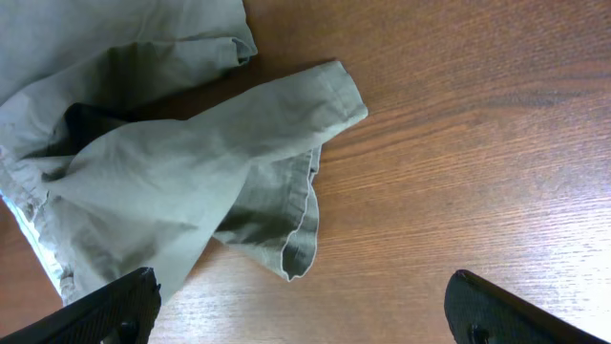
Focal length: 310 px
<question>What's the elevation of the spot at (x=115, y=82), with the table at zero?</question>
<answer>It's 0.9 inches up.</answer>
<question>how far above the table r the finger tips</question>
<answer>I'd estimate 6.7 inches.</answer>
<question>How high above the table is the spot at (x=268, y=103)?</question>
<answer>It's 1.1 inches up.</answer>
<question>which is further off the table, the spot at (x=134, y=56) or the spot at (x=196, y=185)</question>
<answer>The spot at (x=196, y=185) is higher.</answer>
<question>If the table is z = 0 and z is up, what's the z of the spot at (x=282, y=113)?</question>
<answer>It's 1.0 inches up.</answer>
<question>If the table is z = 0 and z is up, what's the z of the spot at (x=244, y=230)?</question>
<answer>It's 0.8 inches up.</answer>
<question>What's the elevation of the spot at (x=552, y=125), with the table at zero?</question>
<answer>It's 0.0 inches up.</answer>
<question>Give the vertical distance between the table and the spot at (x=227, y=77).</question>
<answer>Its height is 0.0 inches.</answer>
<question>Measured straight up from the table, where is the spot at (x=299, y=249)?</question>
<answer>It's 0.6 inches up.</answer>
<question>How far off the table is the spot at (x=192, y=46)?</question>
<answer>Its height is 0.6 inches.</answer>
